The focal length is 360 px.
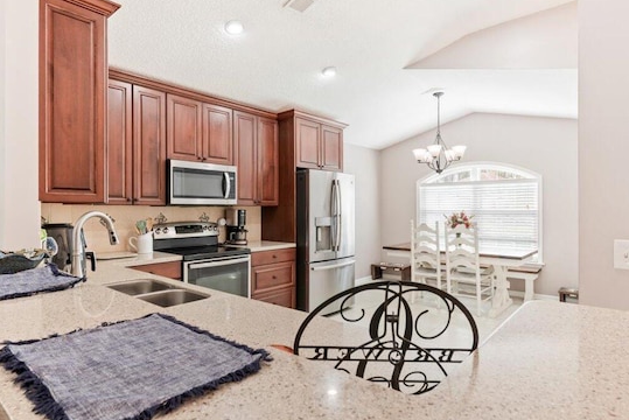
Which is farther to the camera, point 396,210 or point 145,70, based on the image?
point 396,210

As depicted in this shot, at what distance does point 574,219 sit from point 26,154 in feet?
18.4

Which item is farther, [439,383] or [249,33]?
[249,33]

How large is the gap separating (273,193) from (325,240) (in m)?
0.81

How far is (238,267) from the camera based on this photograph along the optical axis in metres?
3.36

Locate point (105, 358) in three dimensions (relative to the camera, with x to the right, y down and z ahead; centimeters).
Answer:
(-40, 29, 70)

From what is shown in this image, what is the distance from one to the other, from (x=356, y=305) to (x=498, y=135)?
10.4 ft

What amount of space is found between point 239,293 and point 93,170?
5.81ft

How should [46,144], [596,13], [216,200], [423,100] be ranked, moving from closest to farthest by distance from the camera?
1. [596,13]
2. [46,144]
3. [216,200]
4. [423,100]

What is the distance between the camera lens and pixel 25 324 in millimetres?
959

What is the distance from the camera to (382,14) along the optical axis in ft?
9.51

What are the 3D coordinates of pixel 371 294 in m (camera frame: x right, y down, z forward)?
(0.85, 1.25, 5.39)

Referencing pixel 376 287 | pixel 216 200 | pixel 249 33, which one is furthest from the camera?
pixel 216 200

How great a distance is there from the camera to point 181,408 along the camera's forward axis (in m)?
0.54

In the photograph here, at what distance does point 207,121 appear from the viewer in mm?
3536

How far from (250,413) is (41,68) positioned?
209 cm

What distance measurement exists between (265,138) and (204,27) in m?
1.56

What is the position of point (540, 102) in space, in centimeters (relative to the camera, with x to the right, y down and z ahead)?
(260, -124, 414)

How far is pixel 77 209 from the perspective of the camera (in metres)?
2.97

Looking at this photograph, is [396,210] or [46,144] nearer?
[46,144]

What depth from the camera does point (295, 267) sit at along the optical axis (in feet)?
13.3

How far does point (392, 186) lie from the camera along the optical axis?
246 inches

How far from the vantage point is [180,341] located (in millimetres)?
790
